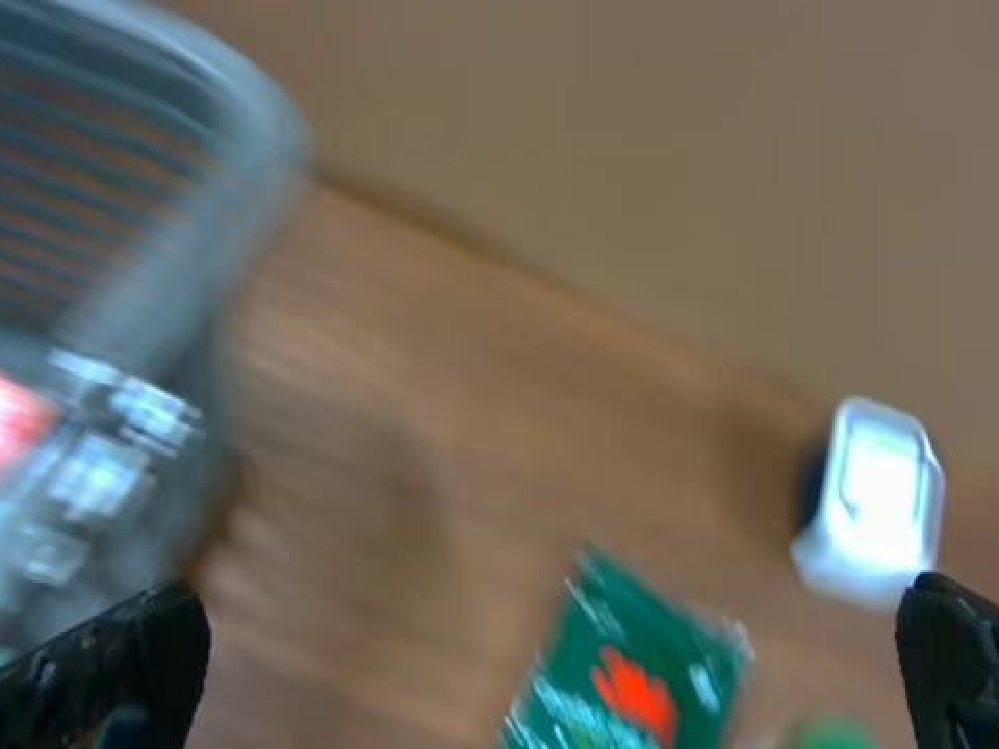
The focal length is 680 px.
Query: Determine if the green packet @ (642,673) is positioned left of the end effector. Answer yes or no.
Result: no
Query: Along the gripper's pointing direction, how far is the fingertip plane from the green packet @ (642,673)? I need it in cm.
Result: roughly 25.2 centimetres
